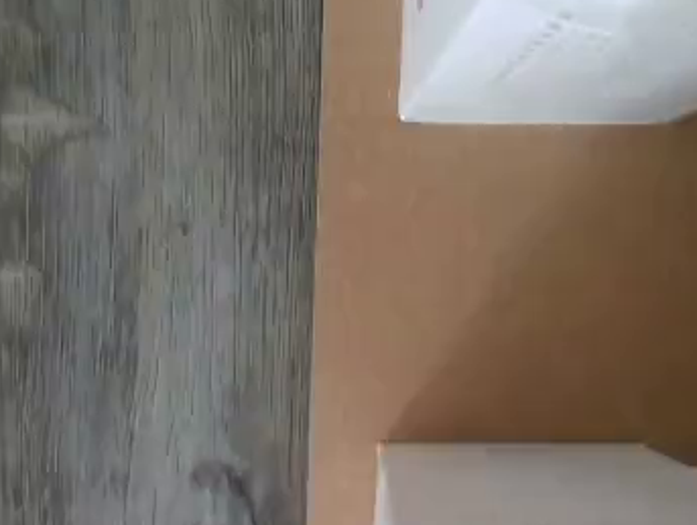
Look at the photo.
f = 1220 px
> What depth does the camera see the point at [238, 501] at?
36.5 cm
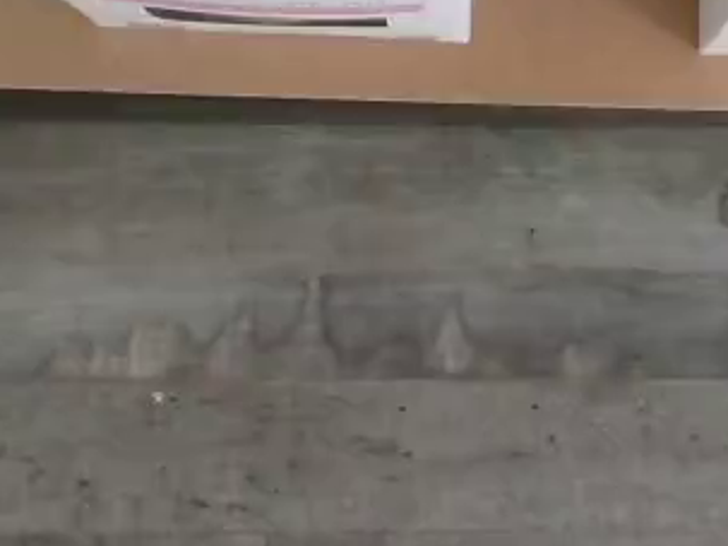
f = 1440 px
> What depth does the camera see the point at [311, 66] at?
47.3 cm
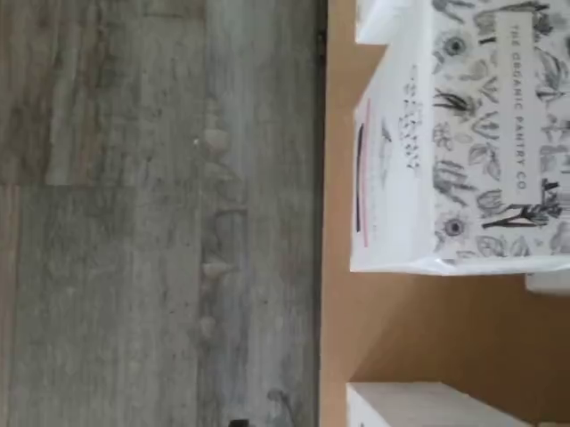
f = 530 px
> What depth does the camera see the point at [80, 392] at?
42.1 cm
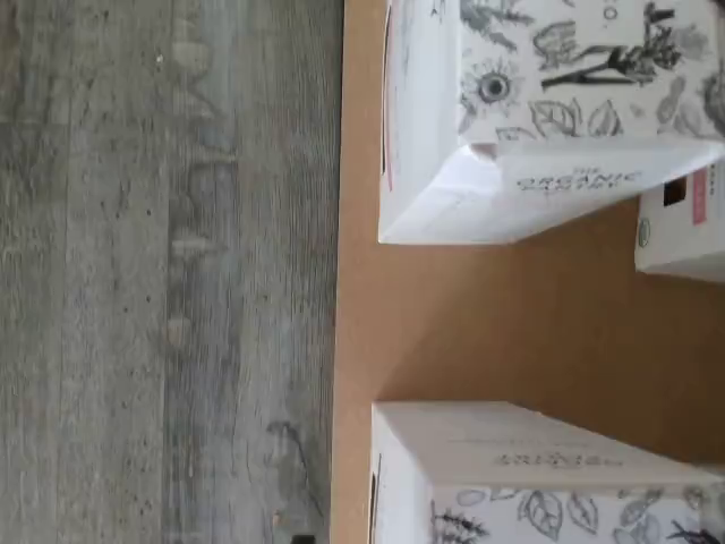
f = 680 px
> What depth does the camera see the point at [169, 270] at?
38.4 cm
